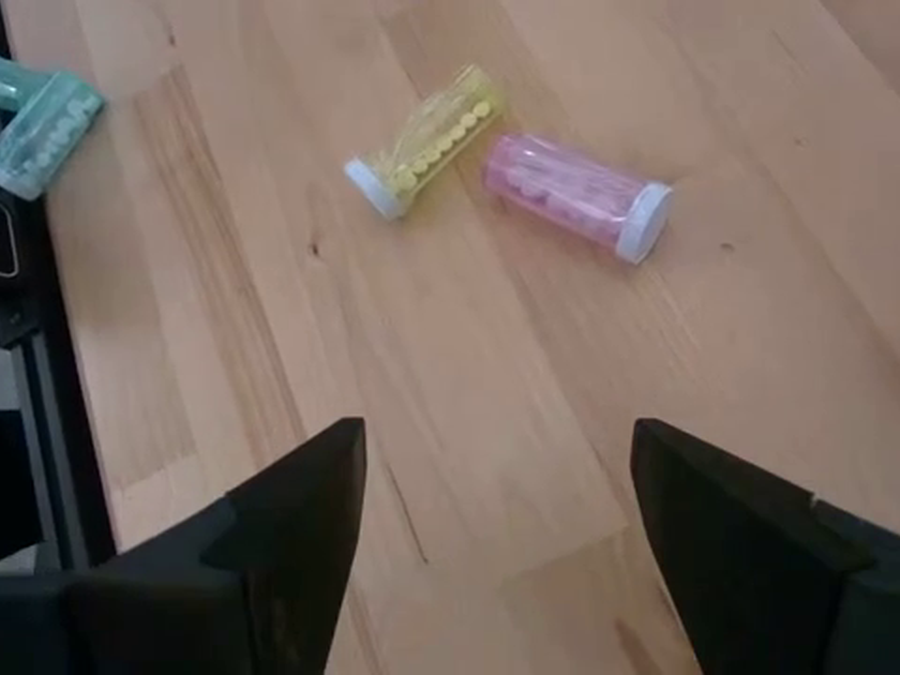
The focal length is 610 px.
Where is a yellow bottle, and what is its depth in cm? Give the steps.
Position in the image: (392, 171)
Edges: (410, 117), (447, 162)
Span in pixels = sqrt((447 - 410)^2 + (162 - 117)^2) = 58 px
Physical span ≈ 2.2 cm
Distance from the camera = focal length * physical span / span in pixels = 610 * 2.2 / 58 = 23.1 cm
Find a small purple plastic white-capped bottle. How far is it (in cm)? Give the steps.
Position in the image: (606, 205)
Edges: (560, 223), (591, 161)
Span in pixels = sqrt((591 - 560)^2 + (223 - 161)^2) = 69 px
Physical span ≈ 2.3 cm
Distance from the camera = focal length * physical span / span in pixels = 610 * 2.3 / 69 = 20.3 cm
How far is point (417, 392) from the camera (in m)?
0.222
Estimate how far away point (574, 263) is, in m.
0.217
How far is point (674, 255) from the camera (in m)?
0.208
